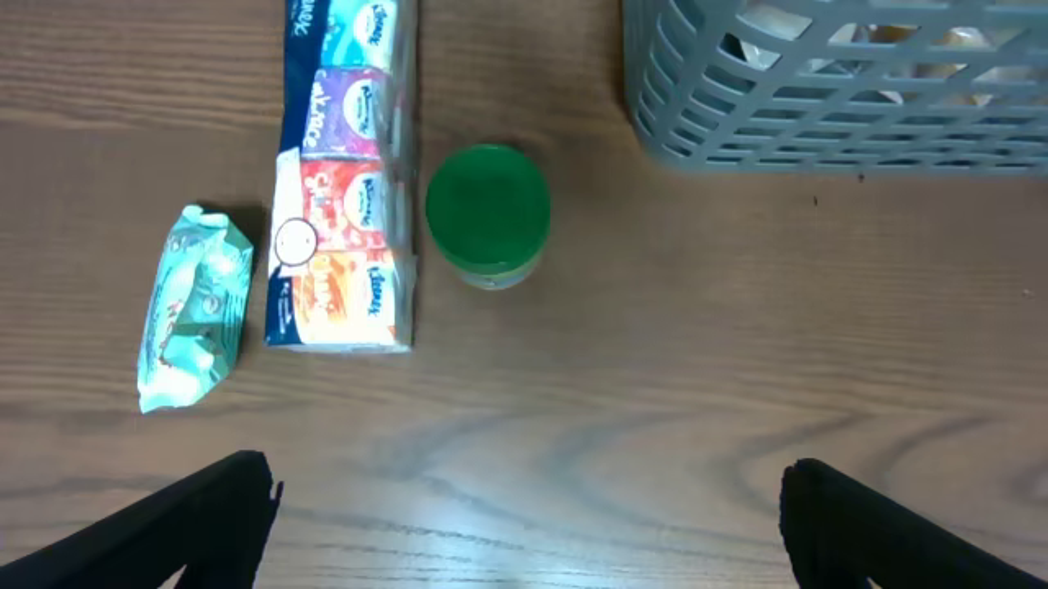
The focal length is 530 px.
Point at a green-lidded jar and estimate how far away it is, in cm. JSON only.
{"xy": [488, 208], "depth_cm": 27.6}
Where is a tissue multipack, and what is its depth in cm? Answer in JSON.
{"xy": [344, 180], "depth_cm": 30.1}
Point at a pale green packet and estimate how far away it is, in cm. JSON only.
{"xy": [194, 308], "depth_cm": 30.8}
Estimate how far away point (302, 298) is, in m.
0.293
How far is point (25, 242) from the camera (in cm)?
34.9
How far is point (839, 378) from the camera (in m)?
0.352
